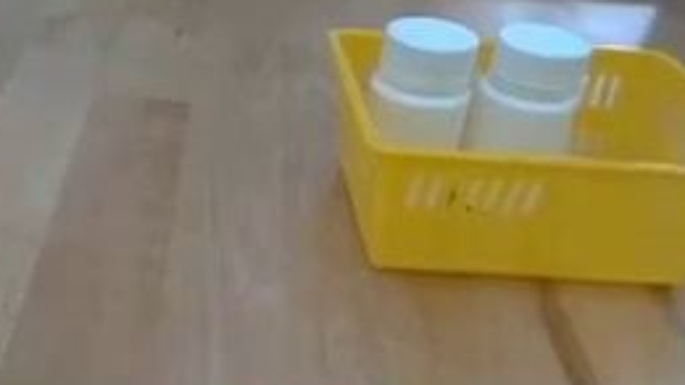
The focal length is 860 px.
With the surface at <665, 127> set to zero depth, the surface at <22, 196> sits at -5.6 cm.
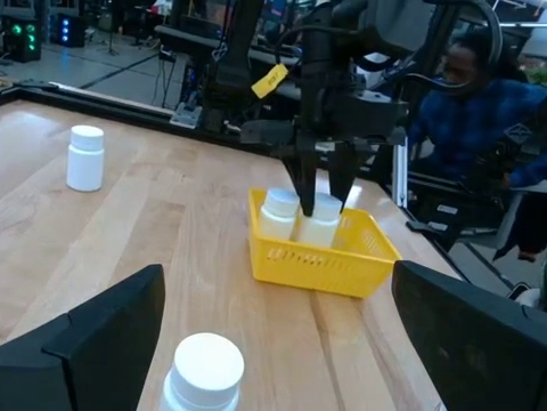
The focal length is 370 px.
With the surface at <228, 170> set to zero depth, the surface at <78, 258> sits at -27.3 cm.
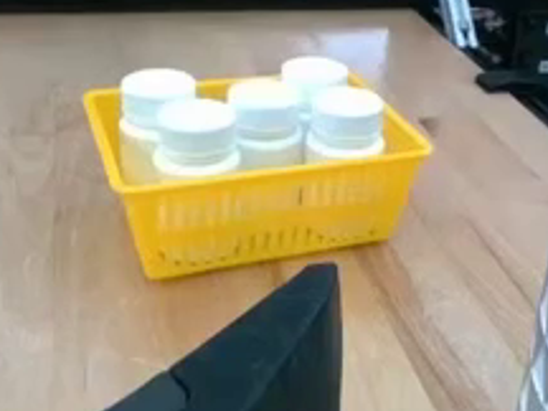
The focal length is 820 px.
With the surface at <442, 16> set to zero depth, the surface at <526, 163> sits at -19.2 cm.
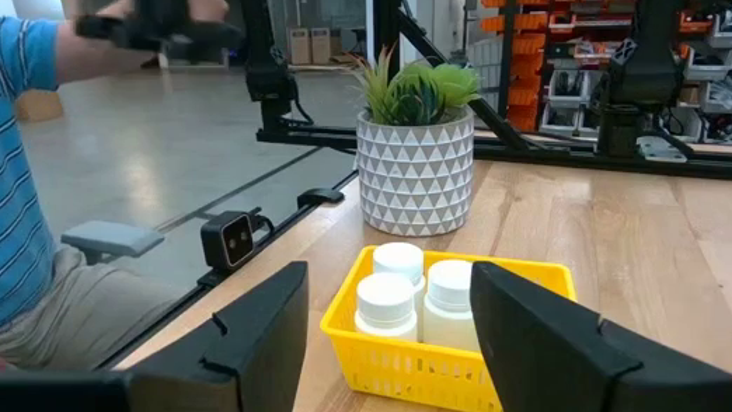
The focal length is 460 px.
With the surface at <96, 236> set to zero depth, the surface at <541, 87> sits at 184.6 cm.
